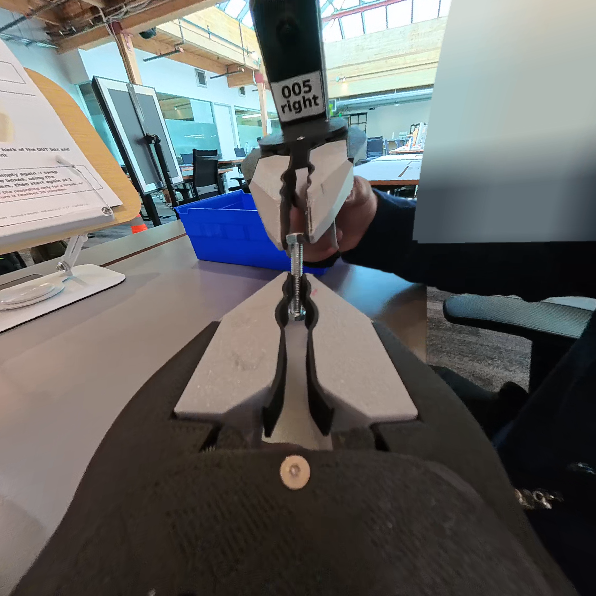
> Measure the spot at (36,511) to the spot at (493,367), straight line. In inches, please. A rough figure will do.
59
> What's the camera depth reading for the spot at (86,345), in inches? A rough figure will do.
11
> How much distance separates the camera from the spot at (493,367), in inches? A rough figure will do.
46
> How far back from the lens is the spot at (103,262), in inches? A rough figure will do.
21
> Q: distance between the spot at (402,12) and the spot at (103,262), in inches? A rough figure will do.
298
